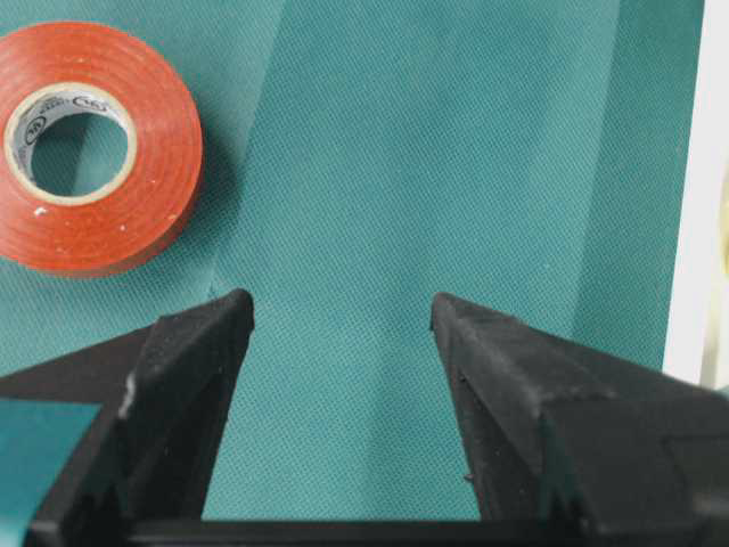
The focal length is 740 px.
**Question:** Hey, which is nearer the camera, the surface at (x=584, y=358) or the surface at (x=85, y=138)?
**Answer:** the surface at (x=584, y=358)

**Question:** Need depth of the red-orange roll seen at (x=98, y=148) from the camera. (in inches)
**Answer:** 9.1 in

**Question:** need distance the surface at (x=584, y=358) to the red-orange roll seen at (x=98, y=148)
(in inches)
**Answer:** 7.0 in

**Question:** At what distance from the camera does the surface at (x=629, y=358) appear (inches)?
**Answer:** 9.9 in

**Question:** Which one is farther, camera-wise: the surface at (x=23, y=78) or the surface at (x=587, y=169)?
**Answer:** the surface at (x=587, y=169)

**Question:** Let me know whether the surface at (x=582, y=131) is farther from the camera than 15 in. True or false?
**Answer:** false

**Question:** From where this photo was taken, how far away is the surface at (x=415, y=305) (inches)?
**Answer:** 9.5 in

